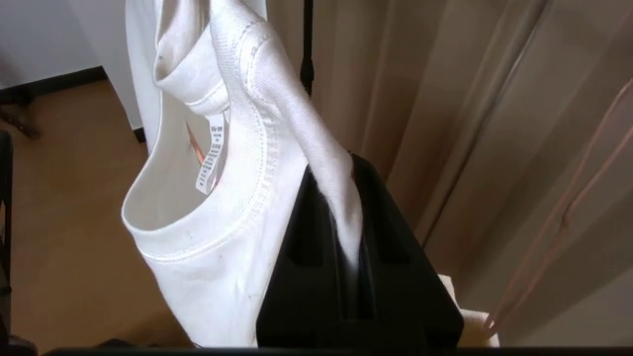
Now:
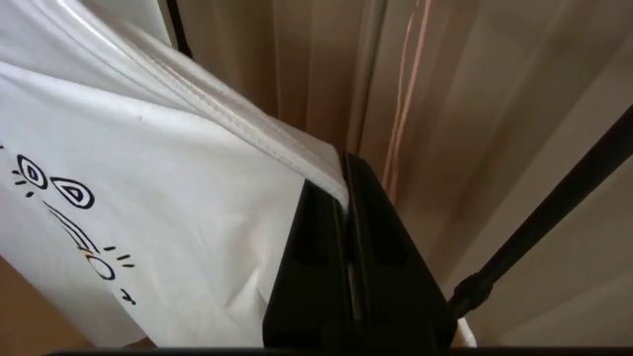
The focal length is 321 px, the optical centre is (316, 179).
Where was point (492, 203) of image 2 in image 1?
[611, 270]
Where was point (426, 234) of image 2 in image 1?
[513, 283]
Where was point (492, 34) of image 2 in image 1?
out of view
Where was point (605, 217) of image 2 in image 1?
out of view
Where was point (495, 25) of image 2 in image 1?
out of view
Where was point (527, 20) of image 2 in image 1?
out of view
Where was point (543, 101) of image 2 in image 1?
out of view
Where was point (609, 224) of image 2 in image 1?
out of view
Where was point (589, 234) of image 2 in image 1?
out of view
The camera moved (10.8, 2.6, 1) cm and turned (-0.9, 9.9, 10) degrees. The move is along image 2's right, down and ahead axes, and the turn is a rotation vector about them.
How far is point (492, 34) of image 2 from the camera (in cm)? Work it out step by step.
In image 1: out of view, so can't triangulate
Depth ~ 59.8 cm
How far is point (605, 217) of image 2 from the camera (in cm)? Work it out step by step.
In image 1: out of view, so can't triangulate
Depth ~ 62.1 cm
